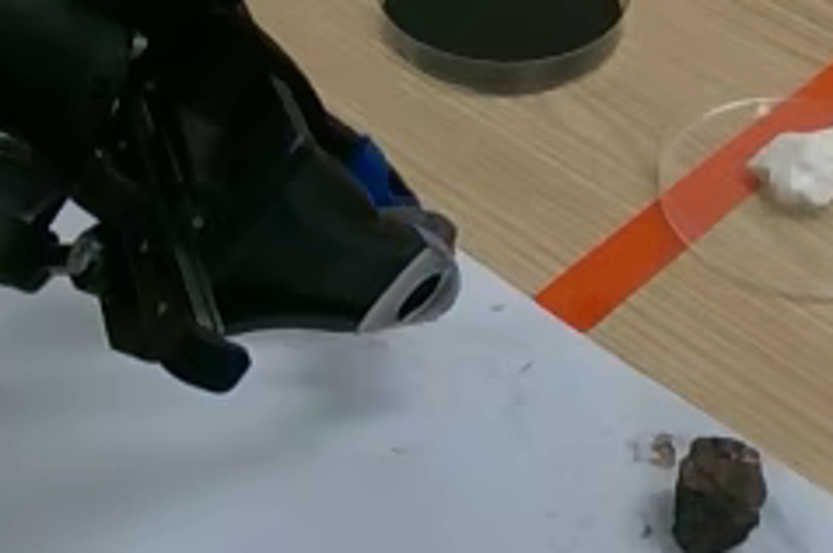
I'd like to know the width of the dark reddish-brown mineral near (719, 477). I need it in cm. Reply in plain English.

Something like 2.1 centimetres.

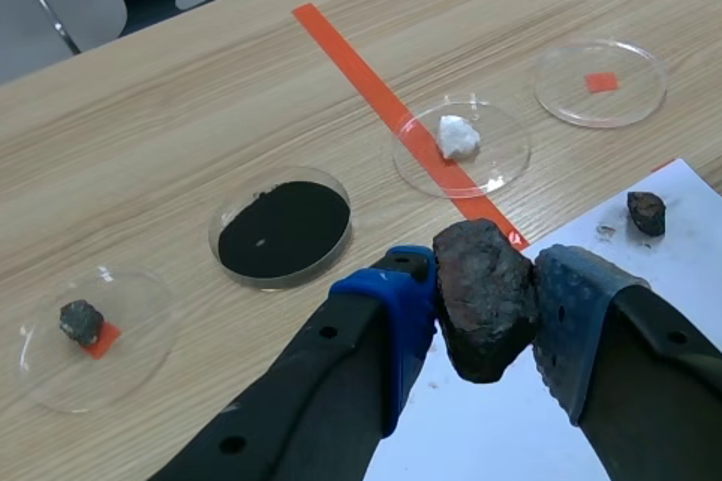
I'd like to know the width of the dark mineral near (83, 322). I need it in cm. Reply in plain English.

Something like 2.4 centimetres.

